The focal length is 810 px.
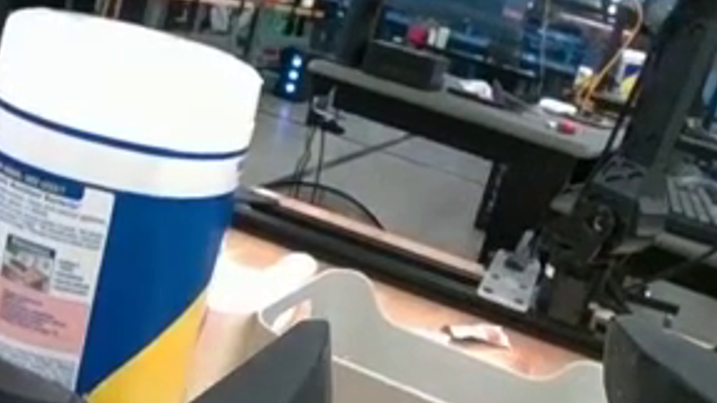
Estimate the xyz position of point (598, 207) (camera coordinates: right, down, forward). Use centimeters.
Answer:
(21.3, 0.5, 70.7)

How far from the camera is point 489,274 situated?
80.6 centimetres

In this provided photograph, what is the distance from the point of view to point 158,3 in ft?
13.160

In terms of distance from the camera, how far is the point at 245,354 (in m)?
0.447

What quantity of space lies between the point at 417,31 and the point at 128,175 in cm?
85.6

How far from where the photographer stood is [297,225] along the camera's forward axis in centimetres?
83.2

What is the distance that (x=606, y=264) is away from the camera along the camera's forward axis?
2.351 ft

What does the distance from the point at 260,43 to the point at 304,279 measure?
4294 mm

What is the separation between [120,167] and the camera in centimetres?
25.2

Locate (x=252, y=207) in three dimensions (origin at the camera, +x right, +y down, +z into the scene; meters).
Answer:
(-0.107, 0.006, 0.833)

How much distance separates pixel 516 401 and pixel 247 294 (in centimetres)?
17.3

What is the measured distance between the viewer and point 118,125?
24.6 centimetres

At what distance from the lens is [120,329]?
27.5 centimetres

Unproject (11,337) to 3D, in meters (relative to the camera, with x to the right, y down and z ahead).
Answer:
(-0.116, 0.046, 0.275)

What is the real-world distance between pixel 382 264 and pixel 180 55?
0.555m

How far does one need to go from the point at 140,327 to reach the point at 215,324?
0.534 feet

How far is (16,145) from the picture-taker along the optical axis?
252 millimetres
